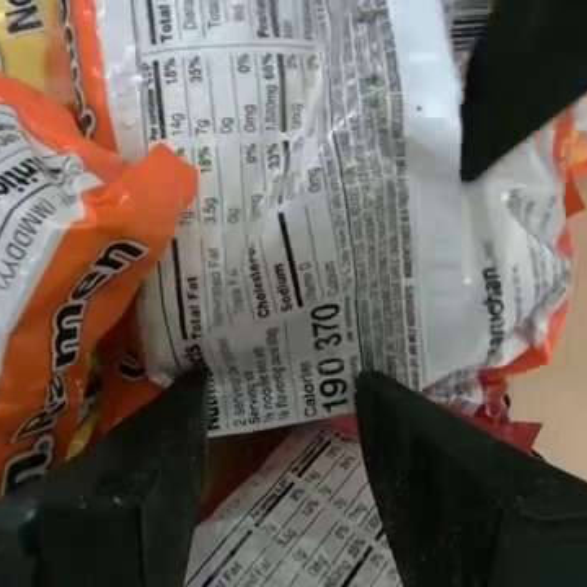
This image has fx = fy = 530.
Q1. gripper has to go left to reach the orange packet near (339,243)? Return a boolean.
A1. False

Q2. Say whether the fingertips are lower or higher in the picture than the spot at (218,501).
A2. Higher.

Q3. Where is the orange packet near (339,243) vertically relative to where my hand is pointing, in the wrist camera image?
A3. Up 3 cm.

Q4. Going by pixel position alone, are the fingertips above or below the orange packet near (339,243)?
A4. Below.

